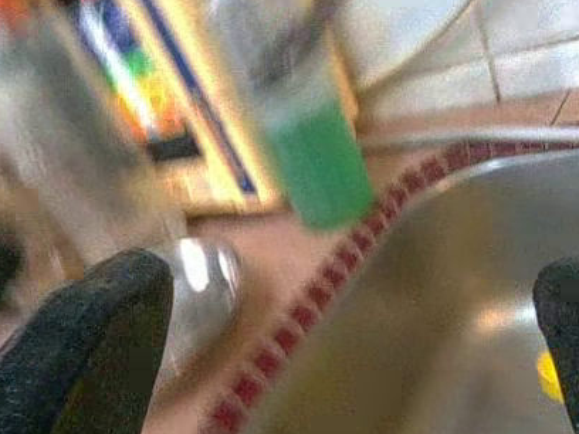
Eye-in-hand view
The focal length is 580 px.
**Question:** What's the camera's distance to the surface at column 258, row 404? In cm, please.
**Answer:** Roughly 30.0 centimetres

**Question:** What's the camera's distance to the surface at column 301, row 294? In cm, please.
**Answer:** Roughly 35.9 centimetres

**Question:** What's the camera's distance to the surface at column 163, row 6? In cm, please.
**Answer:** Roughly 37.7 centimetres

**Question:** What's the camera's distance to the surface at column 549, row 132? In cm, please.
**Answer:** Roughly 38.8 centimetres

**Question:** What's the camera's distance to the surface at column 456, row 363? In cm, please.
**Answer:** Roughly 42.6 centimetres

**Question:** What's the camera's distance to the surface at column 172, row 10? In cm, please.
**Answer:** Roughly 37.6 centimetres

